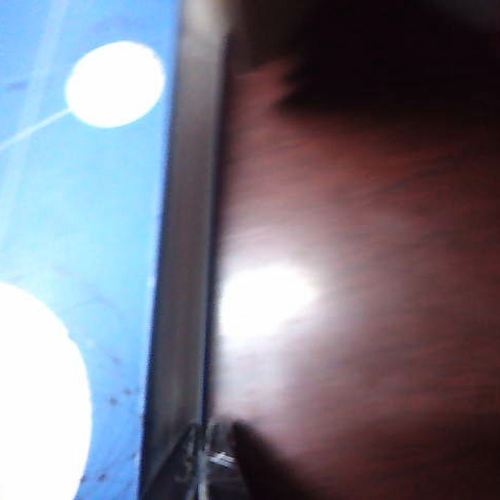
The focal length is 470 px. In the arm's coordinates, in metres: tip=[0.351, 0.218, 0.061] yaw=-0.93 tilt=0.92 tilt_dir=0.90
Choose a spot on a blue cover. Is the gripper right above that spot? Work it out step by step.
Blue cover: at (53, 218)
Going straight down, the gripper lands at: (224, 430)
Error right in the image ~ -0.035 m
Error up in the image ~ 0.046 m
Image right, in the arm's axes = (cos(yaw), sin(yaw)) = (cos(-0.93), sin(-0.93)) = (0.598, -0.802)
Image up, in the arm's axes = (-sin(yaw), cos(yaw)) = (0.802, 0.598)
Move = error right * image right + error up * image up = -0.035 * (0.598, -0.802) + 0.046 * (0.802, 0.598) = (0.016, 0.056) m
New position = tip + move = (0.351, 0.218) + (0.016, 0.056) = (0.367, 0.274) m
Distance to move = sqrt(0.016**2 + 0.056**2) = 0.058 m
Lined up (within 0.02 m)? 0.058 >= 0.02, so no
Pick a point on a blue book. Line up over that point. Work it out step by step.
Blue book: at (51, 181)
Going straight down, the gripper lands at: (224, 430)
Error right in the image ~ -0.037 m
Error up in the image ~ 0.055 m
Image right, in the arm's axes = (cos(yaw), sin(yaw)) = (cos(-0.93), sin(-0.93)) = (0.598, -0.802)
Image up, in the arm's axes = (-sin(yaw), cos(yaw)) = (0.802, 0.598)
Move = error right * image right + error up * image up = -0.037 * (0.598, -0.802) + 0.055 * (0.802, 0.598) = (0.022, 0.063) m
New position = tip + move = (0.351, 0.218) + (0.022, 0.063) = (0.373, 0.281) m
Distance to move = sqrt(0.022**2 + 0.063**2) = 0.067 m
Lined up to begin with (within 0.02 m)? 0.067 >= 0.02, so no
